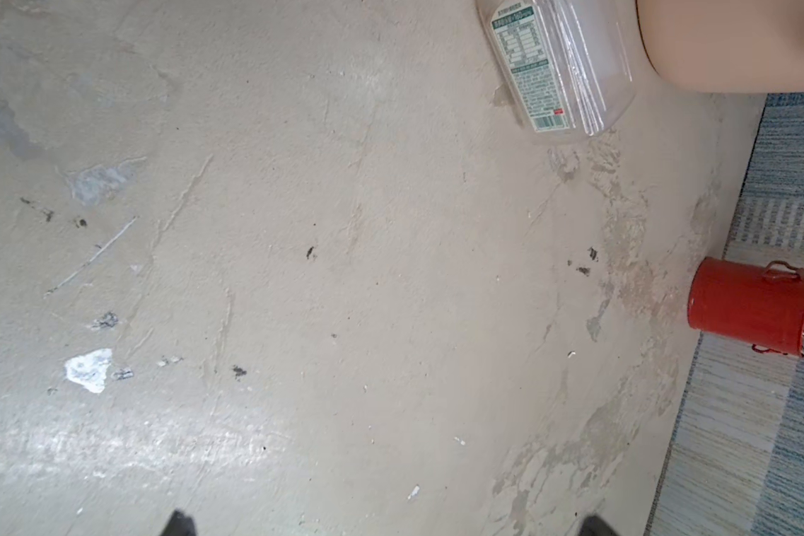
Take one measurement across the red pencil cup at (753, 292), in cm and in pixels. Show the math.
True size ≈ 8.4 cm
Edges: (741, 339), (760, 267)
Size in the image = sqrt((760 - 741)^2 + (339 - 267)^2) = 74 px
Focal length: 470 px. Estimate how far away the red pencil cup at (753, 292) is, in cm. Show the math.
Depth = focal length * true size / size in the image = 470 * 8.4 / 74 = 53.4 cm
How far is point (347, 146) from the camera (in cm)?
24.7
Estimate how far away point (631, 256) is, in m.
0.48
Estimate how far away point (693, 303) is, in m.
0.60
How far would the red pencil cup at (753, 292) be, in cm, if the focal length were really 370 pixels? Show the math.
Depth = focal length * true size / size in the image = 370 * 8.4 / 74 = 42.0 cm
